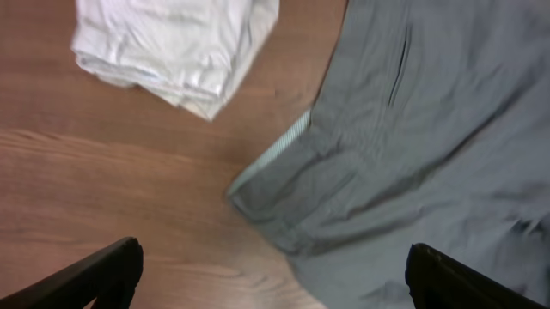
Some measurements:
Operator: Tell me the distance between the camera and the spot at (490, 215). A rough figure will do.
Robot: 40cm
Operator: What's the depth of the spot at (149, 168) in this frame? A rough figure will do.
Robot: 44cm
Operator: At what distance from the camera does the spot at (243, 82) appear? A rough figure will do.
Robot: 43cm
